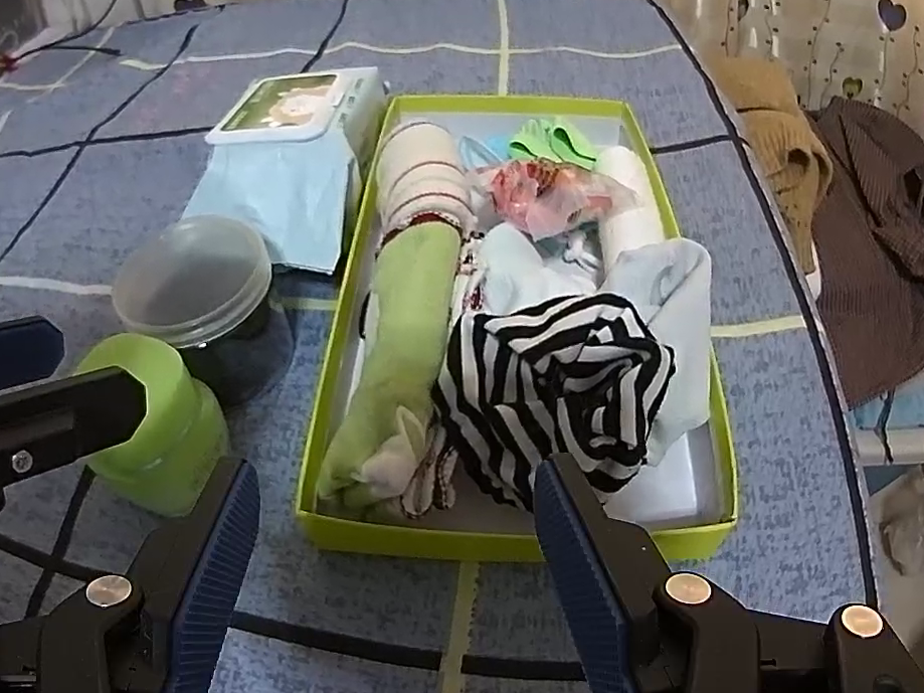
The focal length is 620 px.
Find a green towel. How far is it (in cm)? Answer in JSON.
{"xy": [413, 276], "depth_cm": 22.9}
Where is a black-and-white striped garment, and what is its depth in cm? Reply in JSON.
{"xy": [570, 376], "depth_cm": 19.1}
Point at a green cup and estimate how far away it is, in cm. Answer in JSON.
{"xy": [162, 467], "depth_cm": 21.0}
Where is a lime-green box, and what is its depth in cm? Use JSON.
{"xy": [486, 117], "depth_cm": 38.4}
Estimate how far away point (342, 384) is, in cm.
25.0
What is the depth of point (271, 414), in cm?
26.7
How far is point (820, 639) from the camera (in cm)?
6.3
